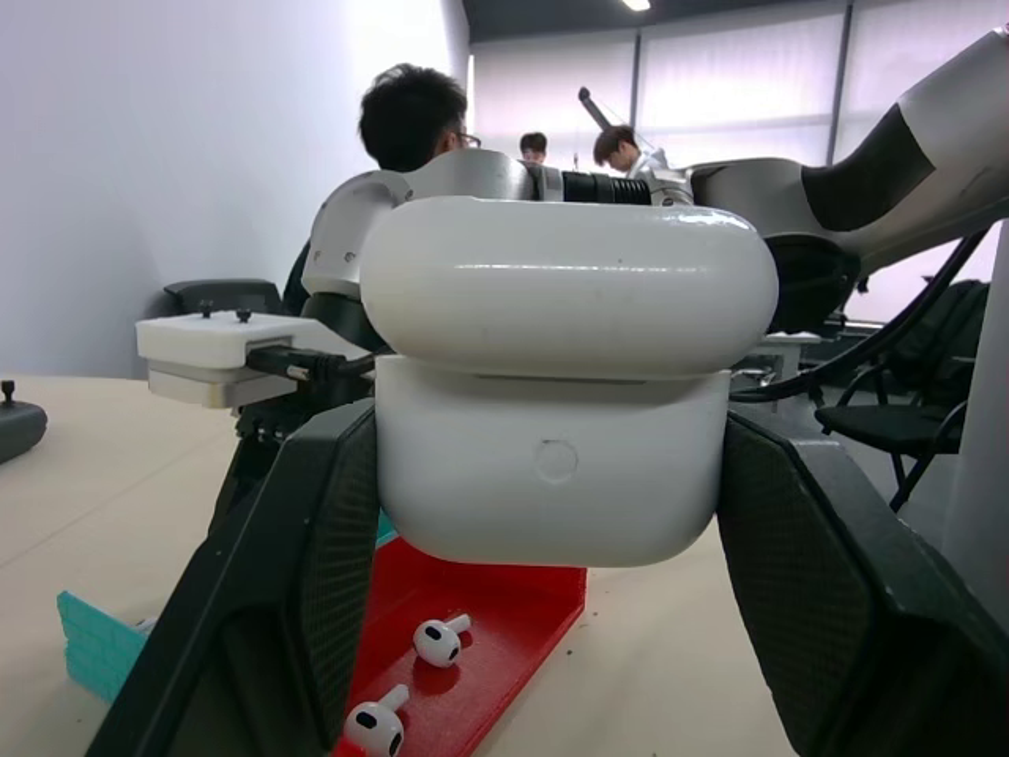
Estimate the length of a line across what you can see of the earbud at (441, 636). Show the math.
Actual span ≈ 2.0 cm
Endpoints: (418, 628), (461, 644)
Apparent span = √((461 − 418)² + (644 − 628)²) = 46 px
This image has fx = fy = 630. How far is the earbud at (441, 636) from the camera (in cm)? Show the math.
Depth = focal length × actual span ÷ apparent span = 630 × 2.0 ÷ 46 = 27.4 cm
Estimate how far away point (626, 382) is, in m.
0.084
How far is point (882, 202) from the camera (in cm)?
28.7
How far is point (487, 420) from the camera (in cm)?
8.5
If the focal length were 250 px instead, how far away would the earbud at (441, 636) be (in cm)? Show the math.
Depth = focal length × actual span ÷ apparent span = 250 × 2.0 ÷ 46 = 10.9 cm
